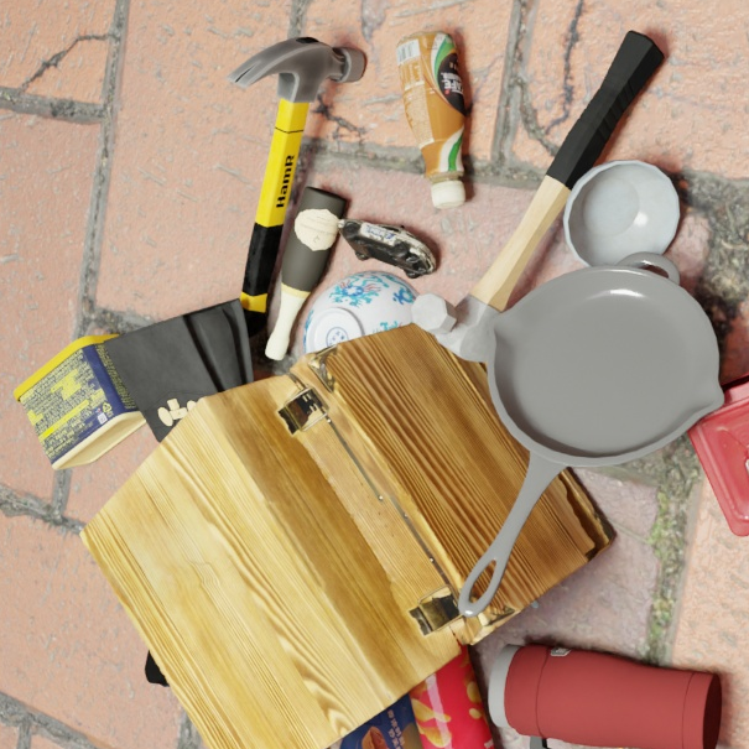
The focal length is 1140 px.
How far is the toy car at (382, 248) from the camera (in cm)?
114.3
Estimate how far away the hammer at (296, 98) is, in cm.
116.0
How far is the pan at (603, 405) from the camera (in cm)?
93.7
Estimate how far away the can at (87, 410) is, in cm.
130.8
